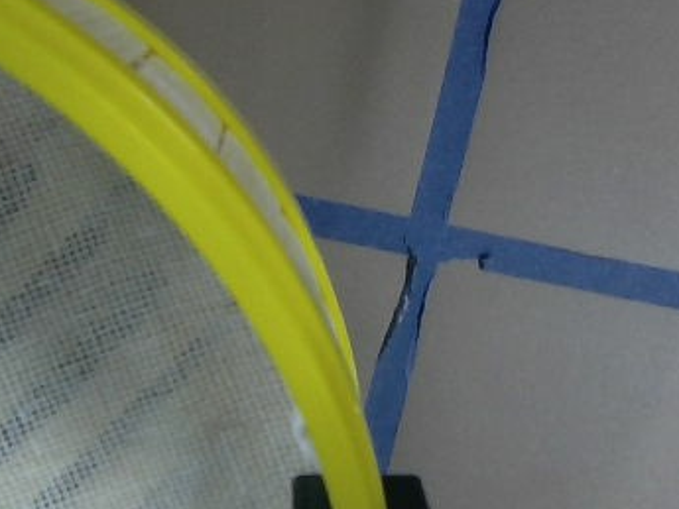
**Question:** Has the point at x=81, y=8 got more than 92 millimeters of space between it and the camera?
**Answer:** yes

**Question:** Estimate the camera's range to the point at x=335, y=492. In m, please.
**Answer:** Somewhere near 0.126 meters.

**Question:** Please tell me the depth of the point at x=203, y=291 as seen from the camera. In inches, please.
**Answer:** I'd say 5.8 inches.

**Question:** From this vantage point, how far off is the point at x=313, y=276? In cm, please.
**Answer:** The camera is 13.7 centimeters from the point at x=313, y=276.

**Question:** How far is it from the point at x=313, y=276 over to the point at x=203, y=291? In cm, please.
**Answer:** 2.2 centimeters

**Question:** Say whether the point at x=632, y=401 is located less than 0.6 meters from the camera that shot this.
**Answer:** yes

